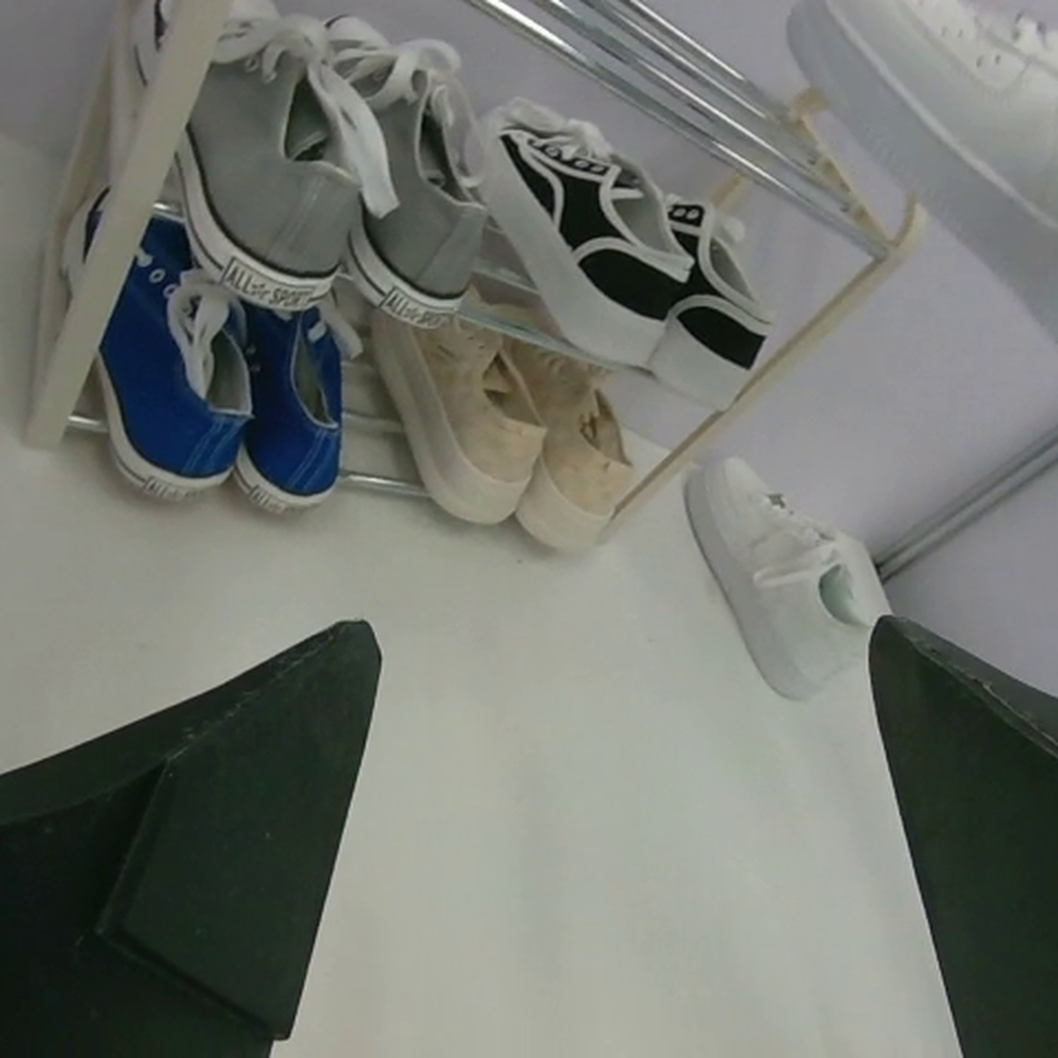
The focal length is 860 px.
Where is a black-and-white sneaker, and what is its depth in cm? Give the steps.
Pixel: (583, 214)
Edges: (525, 263), (655, 187)
Size in pixels = sqrt((655 - 525)^2 + (263 - 187)^2) = 151 px
Real size ≈ 10.4 cm
Distance = focal length * real size / size in pixels = 860 * 10.4 / 151 = 59.2 cm
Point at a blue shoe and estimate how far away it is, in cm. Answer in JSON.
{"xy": [170, 364], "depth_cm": 49.3}
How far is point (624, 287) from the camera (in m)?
0.554
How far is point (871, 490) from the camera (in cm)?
108.6
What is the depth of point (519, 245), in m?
0.585
